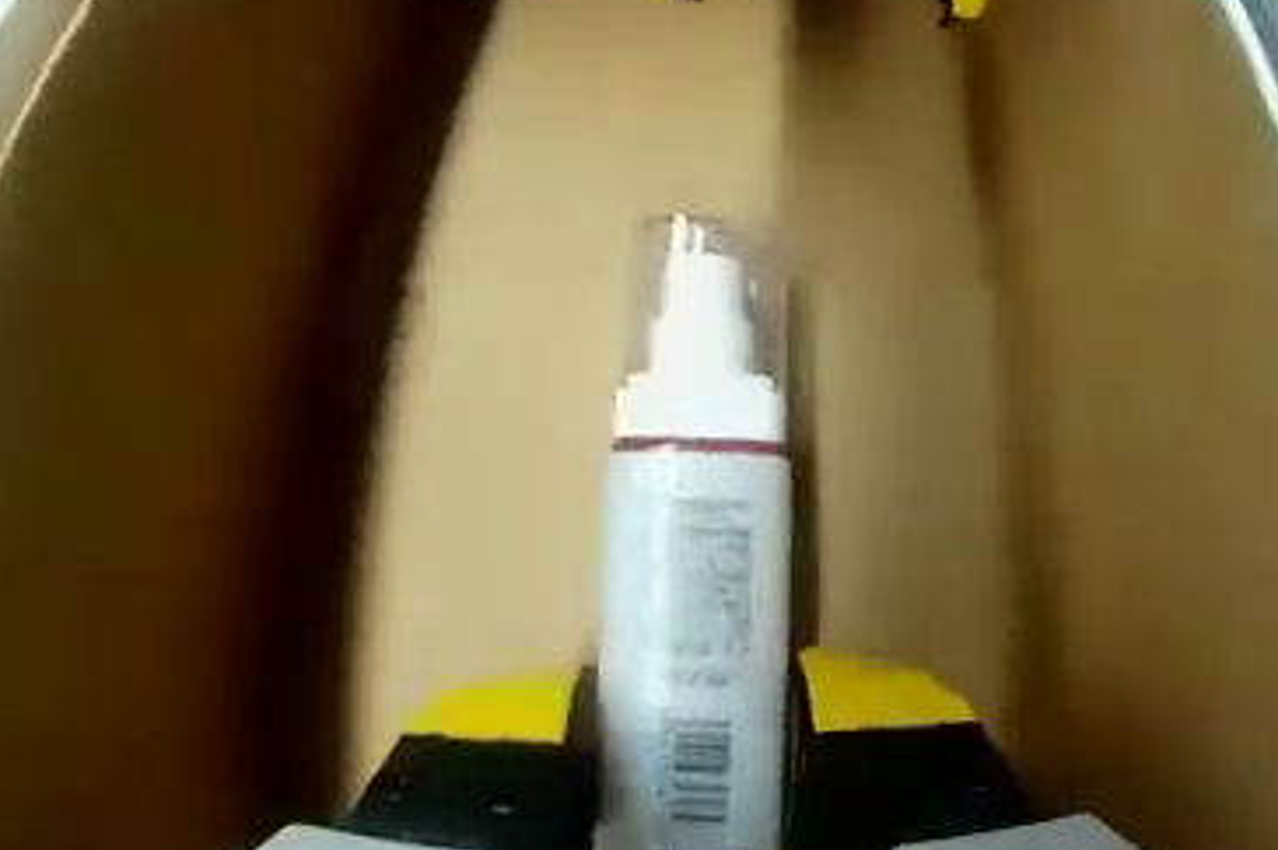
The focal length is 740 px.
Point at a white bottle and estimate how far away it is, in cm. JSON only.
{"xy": [691, 662], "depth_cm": 9.7}
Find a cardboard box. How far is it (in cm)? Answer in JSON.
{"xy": [257, 452], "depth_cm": 12.3}
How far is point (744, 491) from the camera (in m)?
0.109
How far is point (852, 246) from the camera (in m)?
0.152
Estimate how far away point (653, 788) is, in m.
0.089
